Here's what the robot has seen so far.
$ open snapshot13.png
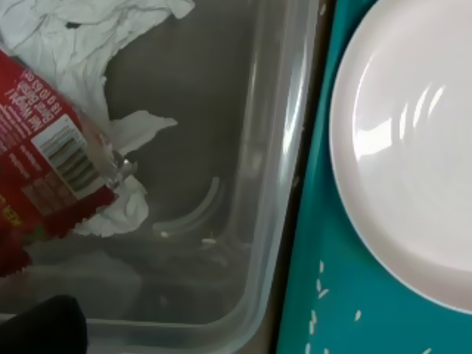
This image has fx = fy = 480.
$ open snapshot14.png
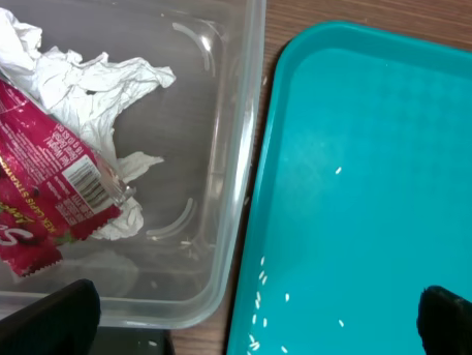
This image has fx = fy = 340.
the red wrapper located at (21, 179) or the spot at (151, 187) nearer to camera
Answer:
the red wrapper located at (21, 179)
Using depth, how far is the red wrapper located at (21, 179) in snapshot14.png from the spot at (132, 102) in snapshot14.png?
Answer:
about 8.3 cm
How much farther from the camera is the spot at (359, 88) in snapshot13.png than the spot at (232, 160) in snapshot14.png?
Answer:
8.6 cm
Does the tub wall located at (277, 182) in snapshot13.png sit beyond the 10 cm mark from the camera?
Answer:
yes
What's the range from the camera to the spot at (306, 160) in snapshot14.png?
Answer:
about 25.0 cm
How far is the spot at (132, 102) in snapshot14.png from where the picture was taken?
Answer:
about 23.5 cm
